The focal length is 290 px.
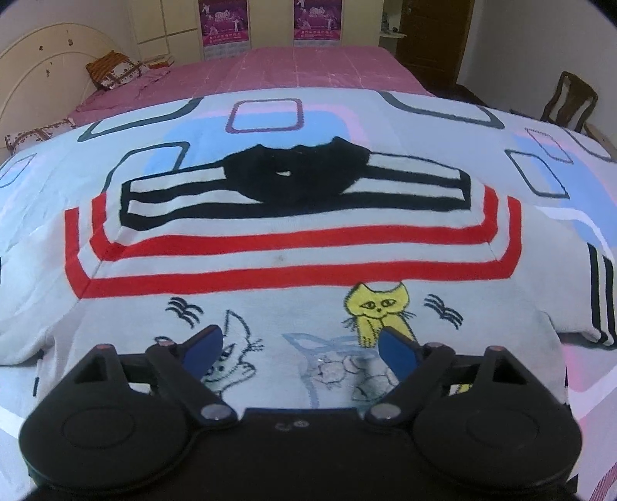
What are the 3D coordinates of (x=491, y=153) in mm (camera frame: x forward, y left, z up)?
(337, -282, 160)

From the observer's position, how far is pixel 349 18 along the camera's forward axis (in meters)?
1.707

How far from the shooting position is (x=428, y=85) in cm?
243.4

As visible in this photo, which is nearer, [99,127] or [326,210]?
[326,210]

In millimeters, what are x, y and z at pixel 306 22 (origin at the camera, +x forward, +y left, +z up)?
(1725, -37, 1945)

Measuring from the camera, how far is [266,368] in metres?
0.172

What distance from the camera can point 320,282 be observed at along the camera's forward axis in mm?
210

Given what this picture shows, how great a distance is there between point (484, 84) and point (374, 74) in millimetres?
2182

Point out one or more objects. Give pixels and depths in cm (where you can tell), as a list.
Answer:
- dark wooden chair (570,100)
- brown-and-white patterned pillow (115,69): 121.2 cm
- yellow cat motif (380,308): 19.7 cm
- pink checked bedsheet (301,65): 120.5 cm

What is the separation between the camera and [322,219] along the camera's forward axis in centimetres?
24.6

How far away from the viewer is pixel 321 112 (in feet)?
1.239

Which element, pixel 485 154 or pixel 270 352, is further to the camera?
pixel 485 154

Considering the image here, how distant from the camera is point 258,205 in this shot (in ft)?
0.840

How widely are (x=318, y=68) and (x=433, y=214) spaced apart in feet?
4.227

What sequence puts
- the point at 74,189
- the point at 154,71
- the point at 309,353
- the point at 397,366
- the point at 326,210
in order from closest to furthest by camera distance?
the point at 397,366
the point at 309,353
the point at 326,210
the point at 74,189
the point at 154,71

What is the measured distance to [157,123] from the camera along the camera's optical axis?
37.8cm

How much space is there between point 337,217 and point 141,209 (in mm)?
193

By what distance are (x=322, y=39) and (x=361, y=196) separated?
240.3 cm
